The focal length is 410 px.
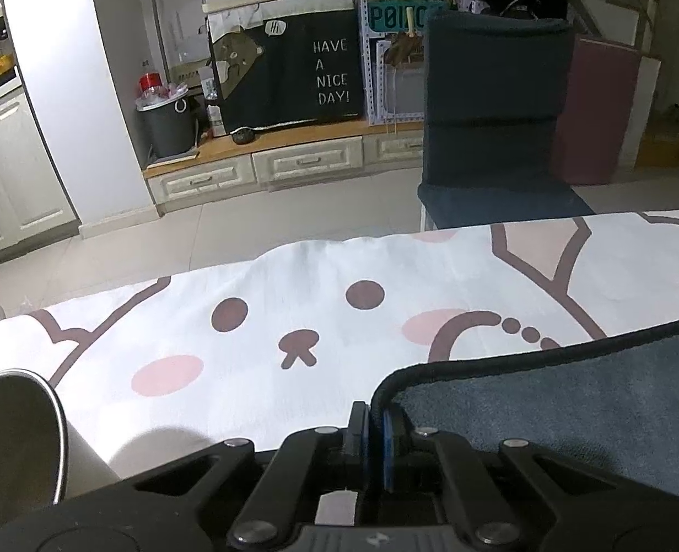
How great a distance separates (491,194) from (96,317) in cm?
85.9

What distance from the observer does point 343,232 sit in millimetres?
1570

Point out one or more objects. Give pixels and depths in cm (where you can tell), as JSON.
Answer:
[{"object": "dark chair", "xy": [492, 123], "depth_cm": 85.7}, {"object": "grey towel", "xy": [598, 411], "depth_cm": 16.6}, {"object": "cartoon-print sheet", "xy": [295, 310], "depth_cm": 25.8}, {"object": "metal cup", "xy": [3, 460]}]

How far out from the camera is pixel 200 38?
174.7 cm

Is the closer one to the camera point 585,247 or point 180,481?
point 180,481

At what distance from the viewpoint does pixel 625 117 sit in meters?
1.512

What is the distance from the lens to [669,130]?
6.095ft

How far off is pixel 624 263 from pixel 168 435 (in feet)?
1.098

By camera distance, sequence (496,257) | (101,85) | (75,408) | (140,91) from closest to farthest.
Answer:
(75,408) < (496,257) < (101,85) < (140,91)

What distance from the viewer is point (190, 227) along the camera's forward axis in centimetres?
172.0

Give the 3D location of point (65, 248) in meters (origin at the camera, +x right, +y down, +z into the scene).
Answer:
(-1.407, -0.176, 1.775)

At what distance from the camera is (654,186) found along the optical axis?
1.749m

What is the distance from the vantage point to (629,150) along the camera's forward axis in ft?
6.051

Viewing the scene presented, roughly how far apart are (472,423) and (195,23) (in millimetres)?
2179

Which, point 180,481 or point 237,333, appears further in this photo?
point 237,333

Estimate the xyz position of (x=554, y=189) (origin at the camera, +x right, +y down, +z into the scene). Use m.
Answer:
(0.528, -0.226, 0.912)

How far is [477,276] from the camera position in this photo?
266 mm

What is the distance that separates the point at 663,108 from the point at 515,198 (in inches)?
94.96
